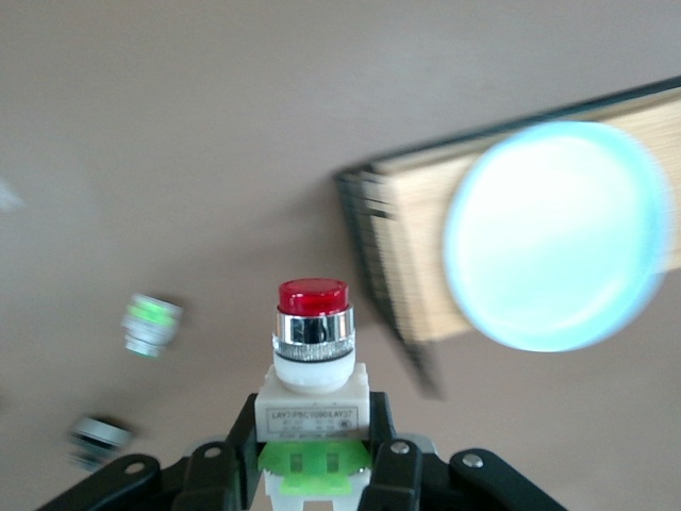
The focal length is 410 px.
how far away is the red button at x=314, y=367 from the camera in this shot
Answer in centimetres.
I'd say 14.0 cm.
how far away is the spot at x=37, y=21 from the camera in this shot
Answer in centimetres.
I'd say 40.7 cm.
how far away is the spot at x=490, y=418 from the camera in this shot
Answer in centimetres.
I'd say 55.5 cm.
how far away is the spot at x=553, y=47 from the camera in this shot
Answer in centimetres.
I'd say 47.1 cm.
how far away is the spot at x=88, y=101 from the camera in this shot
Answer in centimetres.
I'd say 42.5 cm.
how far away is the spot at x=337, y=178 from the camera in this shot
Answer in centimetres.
I'd say 46.6 cm.
